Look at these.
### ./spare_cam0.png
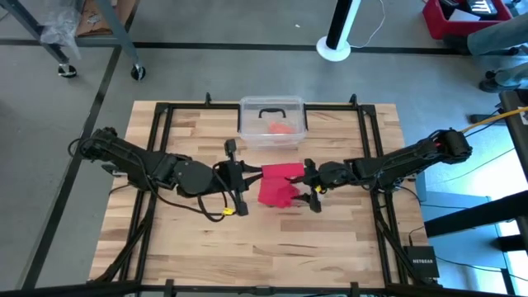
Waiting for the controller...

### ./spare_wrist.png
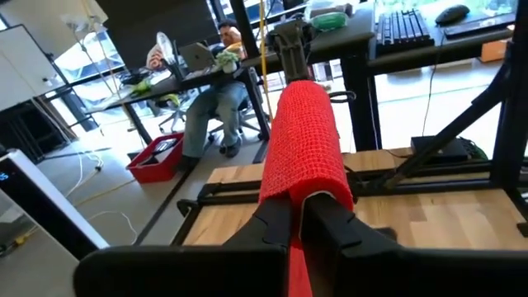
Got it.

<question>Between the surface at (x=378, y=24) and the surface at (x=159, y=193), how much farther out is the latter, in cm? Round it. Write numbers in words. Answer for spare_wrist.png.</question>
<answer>One hundred thirty-six centimetres.</answer>
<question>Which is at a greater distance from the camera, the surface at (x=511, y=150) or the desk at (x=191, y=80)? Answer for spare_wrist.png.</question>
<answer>The desk at (x=191, y=80).</answer>
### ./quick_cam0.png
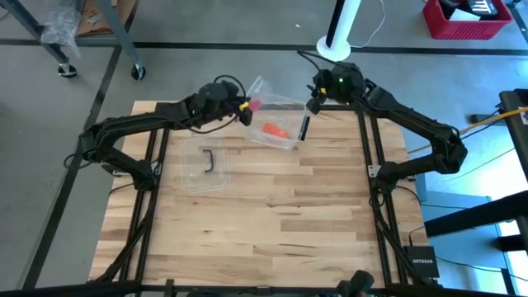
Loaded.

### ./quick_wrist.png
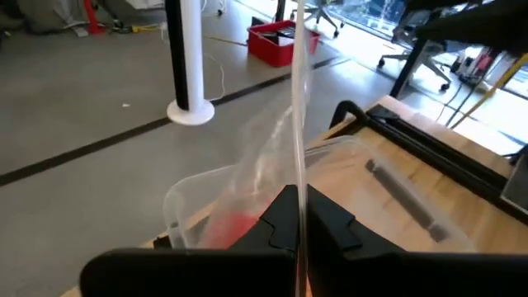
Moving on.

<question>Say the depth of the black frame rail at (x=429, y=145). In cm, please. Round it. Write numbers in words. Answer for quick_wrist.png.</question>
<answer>Fifty-nine centimetres.</answer>
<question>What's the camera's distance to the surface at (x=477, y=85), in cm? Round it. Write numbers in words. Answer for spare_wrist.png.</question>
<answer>Two hundred twelve centimetres.</answer>
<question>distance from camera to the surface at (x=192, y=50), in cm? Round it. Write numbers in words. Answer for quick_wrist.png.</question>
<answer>One hundred thirty-eight centimetres.</answer>
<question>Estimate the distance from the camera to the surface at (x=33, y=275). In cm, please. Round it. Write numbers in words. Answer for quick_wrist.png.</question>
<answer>Ninety-six centimetres.</answer>
